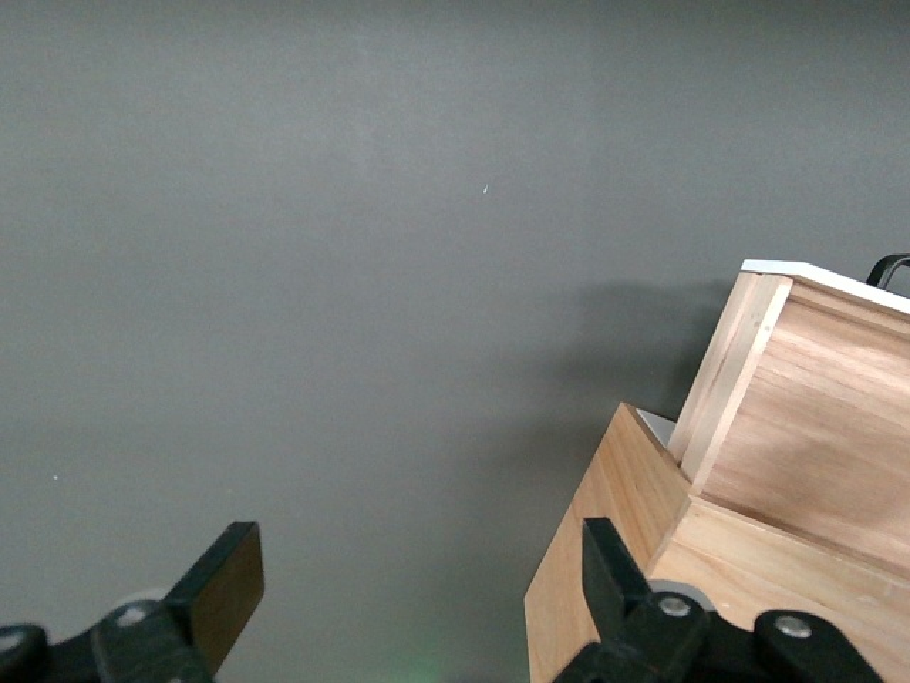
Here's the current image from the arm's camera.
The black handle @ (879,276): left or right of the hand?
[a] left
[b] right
b
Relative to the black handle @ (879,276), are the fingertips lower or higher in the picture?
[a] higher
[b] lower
b
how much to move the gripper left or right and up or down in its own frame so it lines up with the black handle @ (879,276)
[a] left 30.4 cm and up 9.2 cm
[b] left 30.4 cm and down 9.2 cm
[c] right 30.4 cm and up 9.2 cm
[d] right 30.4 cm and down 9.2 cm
c
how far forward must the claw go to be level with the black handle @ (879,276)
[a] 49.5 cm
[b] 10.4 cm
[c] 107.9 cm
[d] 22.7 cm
d
